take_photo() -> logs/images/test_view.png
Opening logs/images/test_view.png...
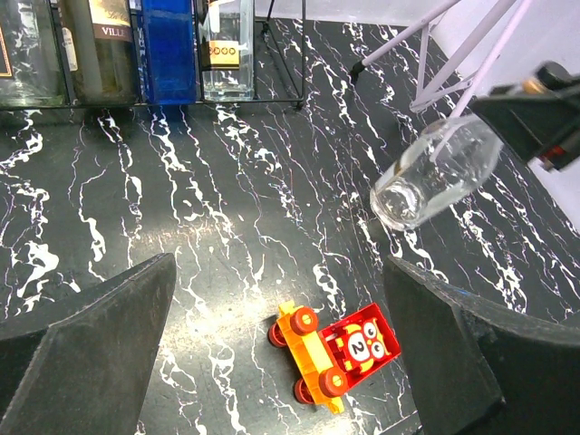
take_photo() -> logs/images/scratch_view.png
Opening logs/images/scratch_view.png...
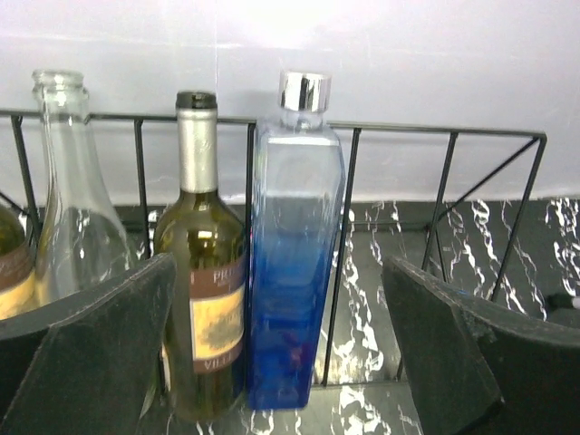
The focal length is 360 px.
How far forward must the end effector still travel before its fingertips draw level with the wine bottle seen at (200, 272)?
Roughly 5.7cm.
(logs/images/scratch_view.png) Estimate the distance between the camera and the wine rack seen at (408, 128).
28.7cm, roughly.
